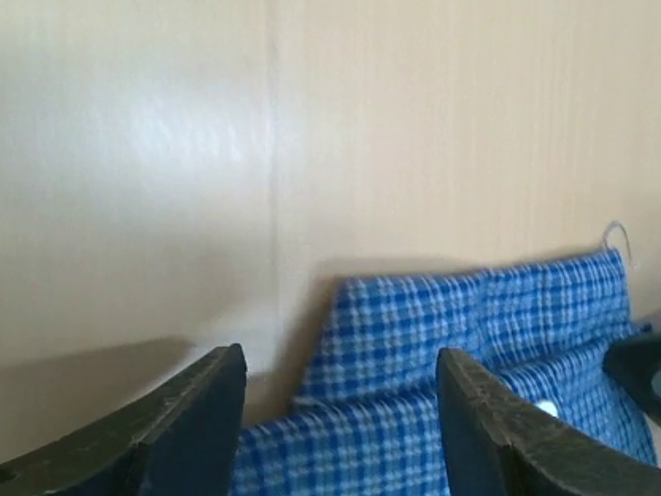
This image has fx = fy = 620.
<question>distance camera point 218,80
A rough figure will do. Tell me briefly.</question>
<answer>The depth of point 218,80 is 15 cm.</answer>
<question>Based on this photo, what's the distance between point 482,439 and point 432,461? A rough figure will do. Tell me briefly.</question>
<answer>Going straight from point 482,439 to point 432,461 covers 10 cm.</answer>
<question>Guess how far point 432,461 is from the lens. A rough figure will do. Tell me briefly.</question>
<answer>Looking through the camera, point 432,461 is about 19 cm away.</answer>
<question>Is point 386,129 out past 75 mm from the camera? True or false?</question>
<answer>true</answer>
